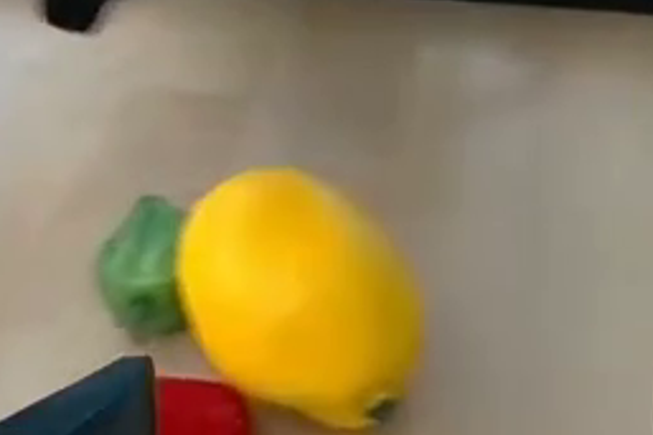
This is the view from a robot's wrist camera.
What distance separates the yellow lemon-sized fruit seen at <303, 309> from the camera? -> Around 6.9 in.
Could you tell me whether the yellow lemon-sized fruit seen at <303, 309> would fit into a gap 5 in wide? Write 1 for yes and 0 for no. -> 1
